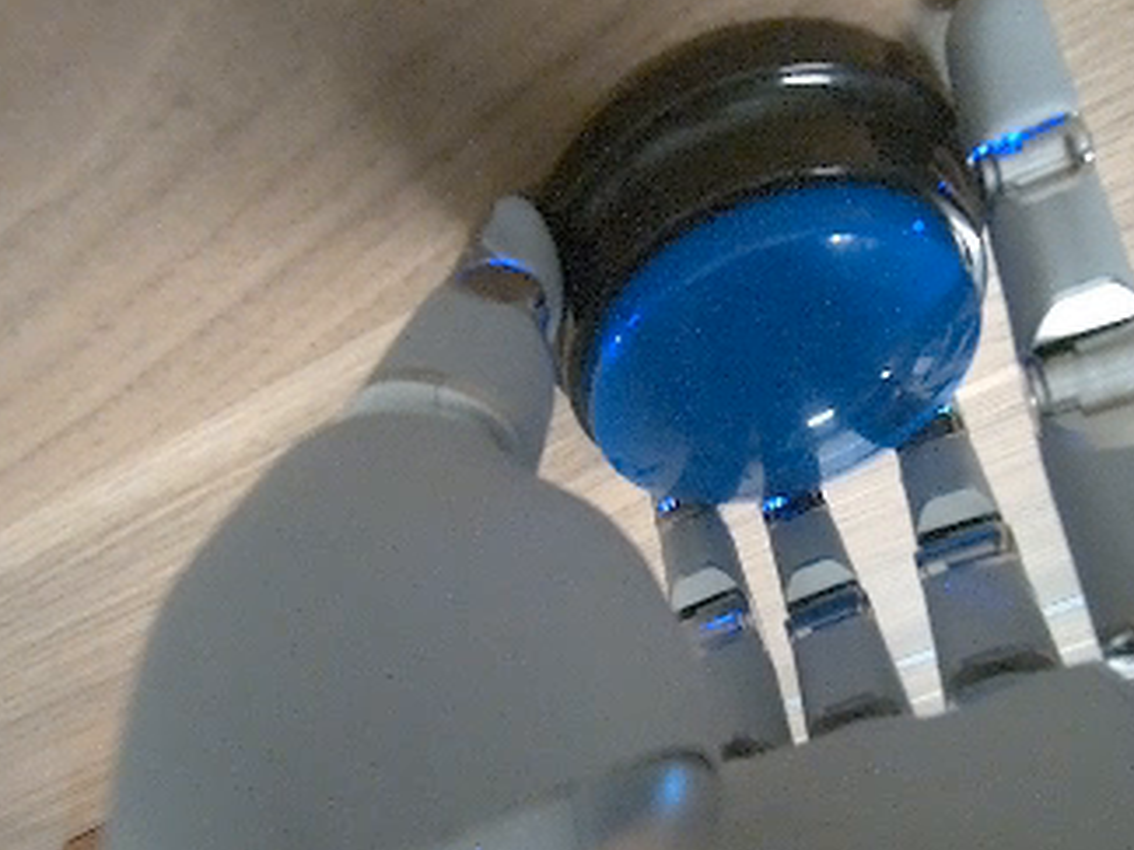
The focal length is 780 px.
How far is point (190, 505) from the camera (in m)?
0.185
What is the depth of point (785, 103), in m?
0.113
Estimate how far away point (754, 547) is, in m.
0.277
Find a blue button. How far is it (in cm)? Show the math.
Location: (785, 341)
Edges: (597, 436), (960, 254)
Apparent size = sqrt((960 - 597)^2 + (436 - 254)^2) = 406 px
Actual size: about 6.3 cm
Distance from the camera = focal length * actual size / apparent size = 780 * 6.3 / 406 = 12.1 cm
